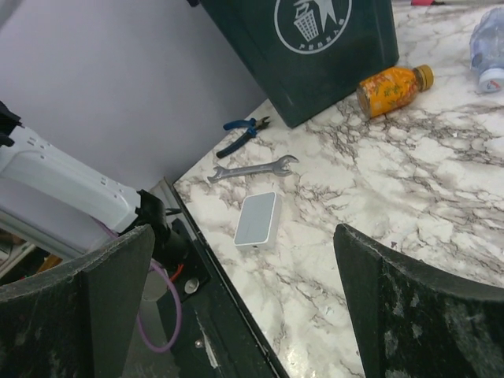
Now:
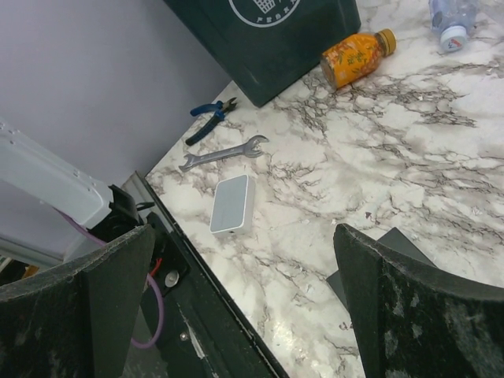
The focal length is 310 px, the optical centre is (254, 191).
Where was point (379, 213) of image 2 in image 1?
[404, 244]
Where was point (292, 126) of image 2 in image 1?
[323, 149]
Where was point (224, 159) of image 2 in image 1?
[253, 175]
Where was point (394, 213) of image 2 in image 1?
[421, 245]
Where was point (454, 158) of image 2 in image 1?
[486, 197]
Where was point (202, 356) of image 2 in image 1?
[215, 365]
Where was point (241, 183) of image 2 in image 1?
[268, 199]
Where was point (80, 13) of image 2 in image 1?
[134, 27]
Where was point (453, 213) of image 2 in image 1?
[481, 252]
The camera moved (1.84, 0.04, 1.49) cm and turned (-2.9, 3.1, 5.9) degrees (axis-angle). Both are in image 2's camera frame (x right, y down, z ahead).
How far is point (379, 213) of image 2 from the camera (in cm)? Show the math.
Same point in image 1: (404, 244)
Lens distortion: small
Corrected for the turn = (404, 244) rotated by (2.9, -3.1, -5.9) degrees = (387, 213)
Disparity in x = 387 - 379 = 8 px, too small to triangulate
Depth ≈ 39.0 cm
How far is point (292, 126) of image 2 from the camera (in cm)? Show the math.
Same point in image 1: (323, 149)
Lens distortion: small
Corrected for the turn = (323, 149) rotated by (2.9, -3.1, -5.9) degrees = (301, 127)
Disparity in x = 301 - 292 = 9 px, too small to triangulate
Depth ≈ 56.2 cm
